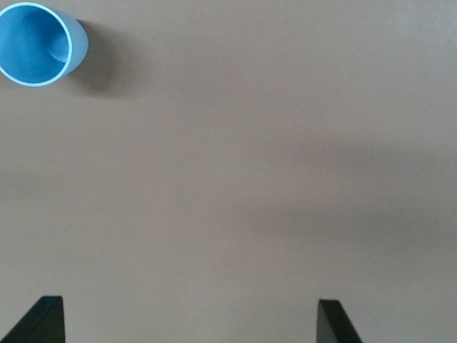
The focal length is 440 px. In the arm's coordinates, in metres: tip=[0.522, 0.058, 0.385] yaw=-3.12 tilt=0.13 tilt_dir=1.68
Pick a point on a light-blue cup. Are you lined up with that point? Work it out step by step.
Light-blue cup: pixel (36, 42)
Going straight down, the gripper lands at: (207, 123)
Offset right in the image ≈ -0.192 m
Offset up in the image ≈ 0.100 m
Image right, in the arm's axes = (cos(yaw), sin(yaw)) = (cos(-3.12), sin(-3.12)) = (-1.000, -0.022)
Image up, in the arm's axes = (-sin(yaw), cos(yaw)) = (0.022, -1.000)
Move = offset right * image right + offset up * image up = -0.192 * (-1.000, -0.022) + 0.100 * (0.022, -1.000) = (0.194, -0.096) m
Goal = tip + move = (0.522, 0.058) + (0.194, -0.096) = (0.716, -0.038) m
Distance to move = sqrt(0.194^2 + (-0.096)^2) = 0.216 m
Lined up (within 0.02 m)? 0.216 >= 0.02, so no
